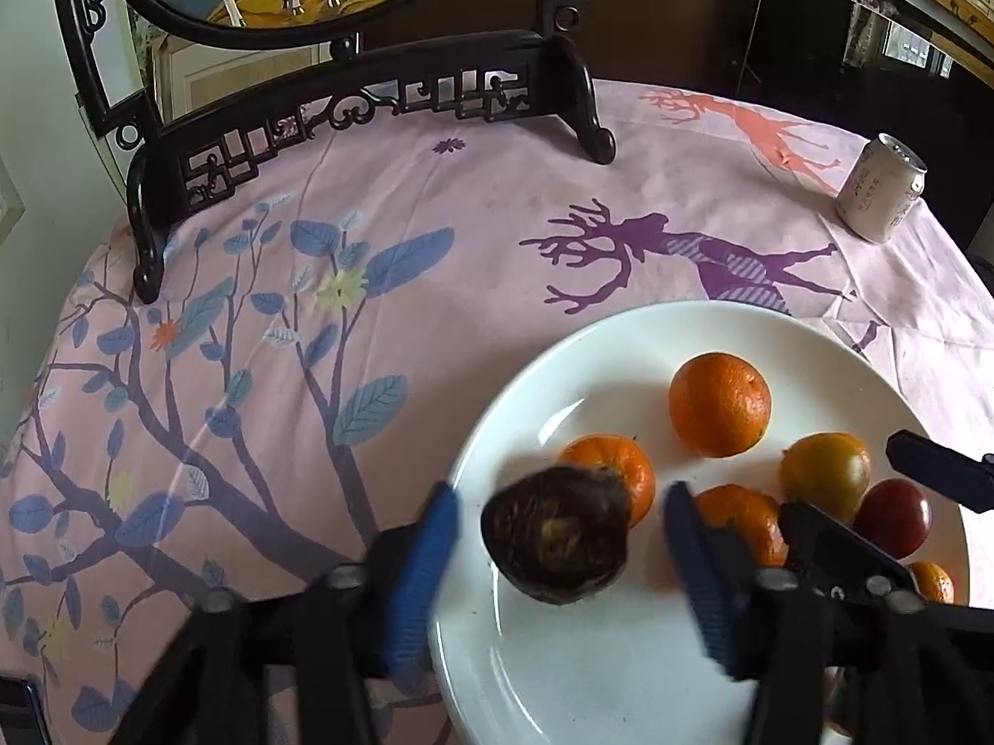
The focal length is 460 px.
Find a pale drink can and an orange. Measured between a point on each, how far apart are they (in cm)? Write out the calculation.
Pale drink can: at (884, 183), depth ~ 28.9 cm
Orange: at (717, 398), depth ~ 17.4 cm
Difference across the image ~ 27.0 cm
Depth difference = 28.9 - 17.4 = 11.5 cm
Distance = sqrt(difference across the image**2 + depth difference**2) = sqrt(27.0**2 + 11.5**2) = 29.3 cm
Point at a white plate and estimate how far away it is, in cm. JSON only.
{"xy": [597, 714], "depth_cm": 13.6}
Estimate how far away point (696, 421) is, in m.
0.178
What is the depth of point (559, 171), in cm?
32.3
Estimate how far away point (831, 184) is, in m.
0.378
